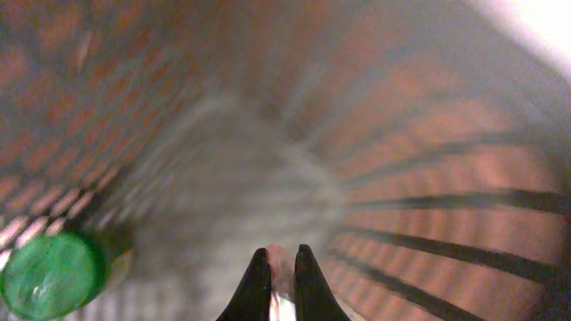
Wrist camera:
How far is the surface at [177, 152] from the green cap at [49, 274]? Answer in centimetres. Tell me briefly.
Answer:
About 16.0 centimetres.
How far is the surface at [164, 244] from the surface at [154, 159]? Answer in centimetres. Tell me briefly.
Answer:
About 9.6 centimetres.
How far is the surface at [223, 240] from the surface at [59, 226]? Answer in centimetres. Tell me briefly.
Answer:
About 16.0 centimetres.
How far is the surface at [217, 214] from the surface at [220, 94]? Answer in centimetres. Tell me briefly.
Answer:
About 14.1 centimetres.
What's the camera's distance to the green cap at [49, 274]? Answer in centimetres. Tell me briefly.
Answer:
22.1 centimetres, roughly.
